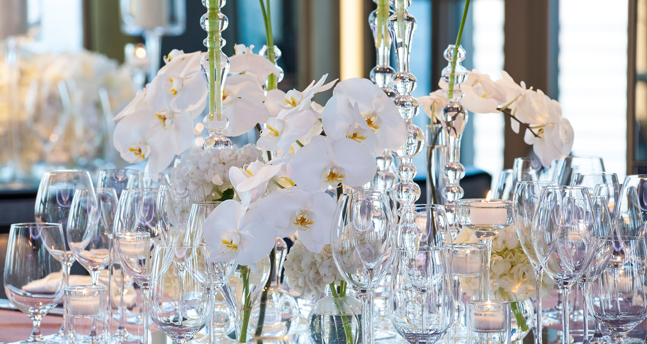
Which one is more in the foreground, the orchid bloom cluster at 303,169 or the hydrangea flower cluster at 506,268?
A) the hydrangea flower cluster
B) the orchid bloom cluster

B) the orchid bloom cluster

In this image, is the empty wine glass at 92,229 over 2 feet away from the camera?
A) Yes
B) No

A) Yes

How far is the hydrangea flower cluster at 506,268 located from the orchid bloom cluster at 303,169?
A) 1.2 feet
B) 0.7 feet

A) 1.2 feet

depth of the tall glass vase at 453,132
A) 10.8 feet
B) 5.1 feet
C) 2.4 feet

B) 5.1 feet

Does the white orchid flower at 331,164 appear closer to the camera than the surface at 159,134 in this picture?
A) Yes
B) No

A) Yes

